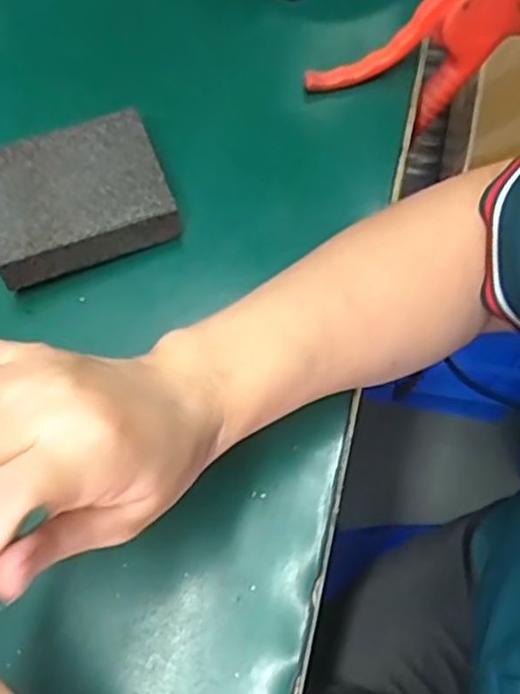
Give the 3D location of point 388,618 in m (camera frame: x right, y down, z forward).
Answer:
(0.087, 0.186, 0.450)

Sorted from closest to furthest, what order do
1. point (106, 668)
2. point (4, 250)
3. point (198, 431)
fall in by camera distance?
point (198, 431), point (106, 668), point (4, 250)

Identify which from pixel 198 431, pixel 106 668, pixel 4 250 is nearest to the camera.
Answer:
pixel 198 431

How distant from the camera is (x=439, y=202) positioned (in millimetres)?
338

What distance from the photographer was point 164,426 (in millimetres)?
230

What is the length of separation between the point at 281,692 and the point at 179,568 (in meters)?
0.075

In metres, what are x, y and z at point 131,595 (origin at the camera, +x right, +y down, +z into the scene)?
(-0.063, 0.123, 0.318)

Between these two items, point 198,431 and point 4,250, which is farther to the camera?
point 4,250

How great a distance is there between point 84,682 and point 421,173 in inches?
23.11

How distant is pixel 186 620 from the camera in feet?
1.028

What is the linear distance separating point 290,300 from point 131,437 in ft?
0.371

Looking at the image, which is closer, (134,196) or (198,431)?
(198,431)

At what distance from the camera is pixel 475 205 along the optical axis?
1.086 feet

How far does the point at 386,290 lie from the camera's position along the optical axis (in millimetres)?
313

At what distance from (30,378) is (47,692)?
0.180 meters

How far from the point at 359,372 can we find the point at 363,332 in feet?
0.071

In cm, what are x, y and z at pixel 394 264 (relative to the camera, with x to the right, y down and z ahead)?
(5.8, -3.3, 31.8)

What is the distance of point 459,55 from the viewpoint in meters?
0.418

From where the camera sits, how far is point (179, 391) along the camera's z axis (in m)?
0.256

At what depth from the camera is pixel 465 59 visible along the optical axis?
42.0 centimetres

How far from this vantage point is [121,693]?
30.1 cm

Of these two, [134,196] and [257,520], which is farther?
[134,196]

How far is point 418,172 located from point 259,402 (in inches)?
20.18
